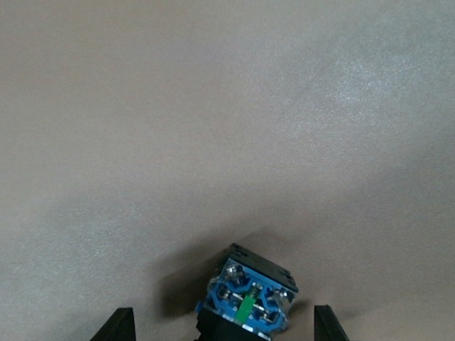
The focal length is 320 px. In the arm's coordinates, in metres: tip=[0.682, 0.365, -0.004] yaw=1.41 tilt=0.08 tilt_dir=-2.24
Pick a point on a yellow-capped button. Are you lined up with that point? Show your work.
Yellow-capped button: at (241, 316)
Where the gripper would land: (224, 312)
Offset right in the image: about 0.010 m
Offset up in the image: about 0.011 m
Image right, in the arm's axes = (cos(yaw), sin(yaw)) = (cos(1.41), sin(1.41)) = (0.160, 0.987)
Image up, in the arm's axes = (-sin(yaw), cos(yaw)) = (-0.987, 0.160)
Move = offset right * image right + offset up * image up = 0.010 * (0.160, 0.987) + 0.011 * (-0.987, 0.160) = (-0.009, 0.012) m
New position = tip + move = (0.682, 0.365) + (-0.009, 0.012) = (0.673, 0.377) m
Distance to move = sqrt((-0.009)^2 + 0.012^2) = 0.015 m
Lined up (within 0.02 m)? 0.015 < 0.02, so yes
